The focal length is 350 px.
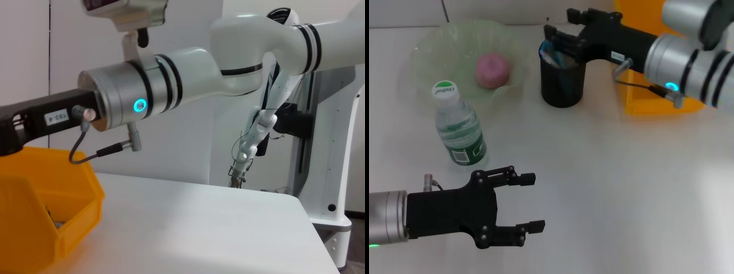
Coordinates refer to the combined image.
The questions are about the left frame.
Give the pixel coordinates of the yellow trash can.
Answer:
(46, 212)

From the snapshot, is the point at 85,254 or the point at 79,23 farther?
the point at 79,23

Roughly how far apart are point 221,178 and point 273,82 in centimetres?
82.3

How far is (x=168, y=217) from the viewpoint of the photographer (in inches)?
23.18

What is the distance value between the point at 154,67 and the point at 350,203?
2.811 metres

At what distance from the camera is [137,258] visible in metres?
0.447

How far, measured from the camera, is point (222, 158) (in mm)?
2471

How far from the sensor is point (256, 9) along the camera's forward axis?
8.055 feet

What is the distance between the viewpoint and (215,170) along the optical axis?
249.2cm

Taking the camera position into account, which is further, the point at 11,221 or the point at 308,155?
the point at 308,155

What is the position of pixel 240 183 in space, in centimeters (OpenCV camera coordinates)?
(36.8, 26.5, 207.3)

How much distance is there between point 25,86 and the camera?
0.744 m

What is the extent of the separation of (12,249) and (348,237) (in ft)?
6.570

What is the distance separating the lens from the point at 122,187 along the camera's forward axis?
0.736 meters

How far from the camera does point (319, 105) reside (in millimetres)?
1871

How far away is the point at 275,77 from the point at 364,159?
1240 millimetres

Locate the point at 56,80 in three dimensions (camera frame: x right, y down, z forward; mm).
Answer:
(-293, -140, 837)

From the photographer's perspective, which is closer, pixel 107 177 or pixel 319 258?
pixel 319 258
